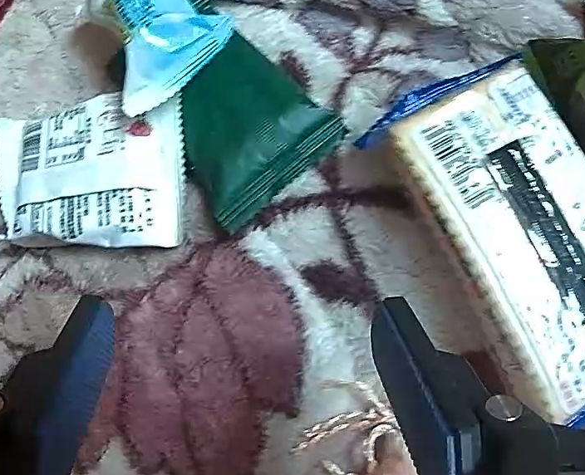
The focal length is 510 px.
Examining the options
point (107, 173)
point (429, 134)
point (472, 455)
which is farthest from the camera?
point (107, 173)

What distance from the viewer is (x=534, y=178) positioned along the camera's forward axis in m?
0.143

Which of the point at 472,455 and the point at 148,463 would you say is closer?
the point at 472,455

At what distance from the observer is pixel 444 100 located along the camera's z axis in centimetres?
15.1

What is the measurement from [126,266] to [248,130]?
6.7 centimetres

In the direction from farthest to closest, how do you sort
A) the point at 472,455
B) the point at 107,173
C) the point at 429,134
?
1. the point at 107,173
2. the point at 429,134
3. the point at 472,455

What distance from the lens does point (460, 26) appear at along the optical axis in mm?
178

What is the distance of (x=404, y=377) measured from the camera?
0.097 meters

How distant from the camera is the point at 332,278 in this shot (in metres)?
0.170

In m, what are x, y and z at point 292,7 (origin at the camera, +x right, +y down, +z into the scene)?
(0.001, -0.093, 0.194)

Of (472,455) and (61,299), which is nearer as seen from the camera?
(472,455)

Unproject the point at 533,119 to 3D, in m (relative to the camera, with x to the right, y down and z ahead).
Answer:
(0.078, -0.035, 0.147)

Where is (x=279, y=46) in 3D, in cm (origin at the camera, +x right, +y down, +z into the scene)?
(-0.4, -7.4, 18.8)

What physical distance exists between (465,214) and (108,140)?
0.124 m

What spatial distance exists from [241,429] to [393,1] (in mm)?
164

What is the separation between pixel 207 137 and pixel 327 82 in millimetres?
49

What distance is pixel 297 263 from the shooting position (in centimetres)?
17.3

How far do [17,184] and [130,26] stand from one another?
3.03 inches

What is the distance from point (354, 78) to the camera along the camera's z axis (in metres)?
0.180

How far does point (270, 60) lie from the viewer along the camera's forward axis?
0.187 m

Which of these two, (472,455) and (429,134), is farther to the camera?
(429,134)

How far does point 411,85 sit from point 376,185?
0.132 ft

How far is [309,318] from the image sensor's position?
0.552 feet
